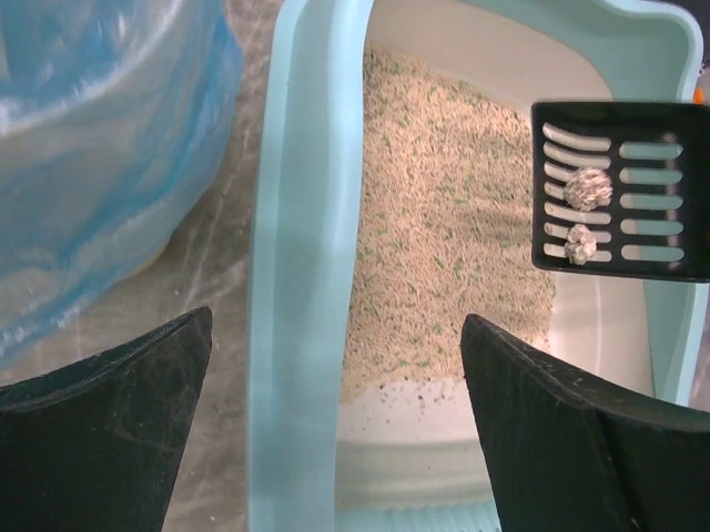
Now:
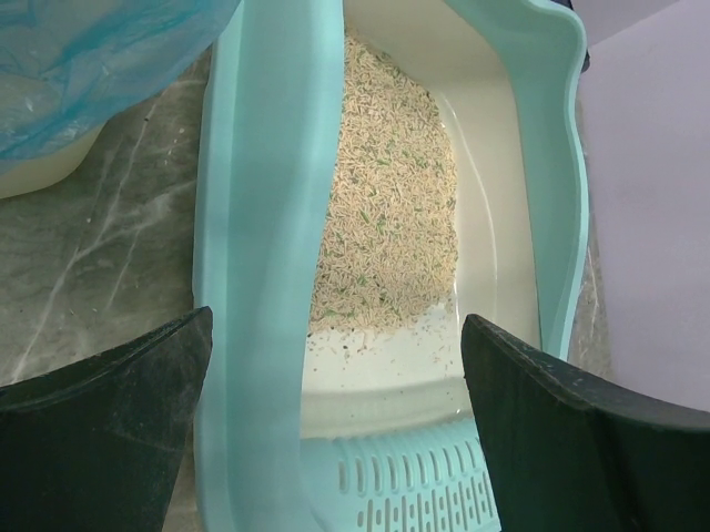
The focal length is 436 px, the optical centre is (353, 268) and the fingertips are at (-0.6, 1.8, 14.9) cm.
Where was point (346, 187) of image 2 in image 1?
[419, 234]
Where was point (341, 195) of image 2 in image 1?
[412, 243]
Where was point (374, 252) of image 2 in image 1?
[450, 298]
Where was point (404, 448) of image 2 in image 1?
[464, 523]
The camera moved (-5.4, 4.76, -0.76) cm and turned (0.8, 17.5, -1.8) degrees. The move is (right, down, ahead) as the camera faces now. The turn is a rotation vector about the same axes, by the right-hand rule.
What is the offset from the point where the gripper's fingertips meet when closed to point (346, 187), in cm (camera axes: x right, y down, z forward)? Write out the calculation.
Same point in image 1: (419, 234)
Lens distortion: small
Corrected for the turn = (419, 234) rotated by (-0.8, -17.5, 1.8) degrees = (286, 240)
Disparity in x = 286 - 346 = -60 px
Pixels from centre = 286 - 353 = -67 px
Depth = (focal length * move right - pixels from centre * move ahead) / disparity = (436 * (-5.4) - (-67) * (-0.76)) / (-60) = (-2354.4 - 50.92) / (-60) = -2405.32 / (-60) = 40.1 cm
Right of the camera = (x - centre x) * depth / focal length = (346 - 353) * 40.1 / 436 = -0.6 cm
Down from the camera = (y - centre y) * depth / focal length = (187 - 268) * 40.1 / 436 = -7.4 cm
From the fingertips = (right, down, depth) - fingertips = (-0.6, -7.4, 40.1) - (-0.6, 1.8, 14.9) = (0.0, -9.2, 25.2) cm
Between the fingers? no
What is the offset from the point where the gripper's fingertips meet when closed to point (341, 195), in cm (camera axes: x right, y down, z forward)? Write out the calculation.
Same point in image 1: (412, 243)
Lens distortion: small
Corrected for the turn = (412, 243) rotated by (-0.8, -17.5, 1.8) degrees = (278, 249)
Disparity in x = 278 - 341 = -63 px
Pixels from centre = 278 - 353 = -75 px
Depth = (focal length * move right - pixels from centre * move ahead) / disparity = (436 * (-5.4) - (-75) * (-0.76)) / (-63) = (-2354.4 - 57) / (-63) = -2411.4 / (-63) = 38.3 cm
Right of the camera = (x - centre x) * depth / focal length = (341 - 353) * 38.3 / 436 = -1.1 cm
Down from the camera = (y - centre y) * depth / focal length = (195 - 268) * 38.3 / 436 = -6.4 cm
From the fingertips = (right, down, depth) - fingertips = (-1.1, -6.4, 38.3) - (-0.6, 1.8, 14.9) = (-0.5, -8.2, 23.4) cm
Between the fingers? no
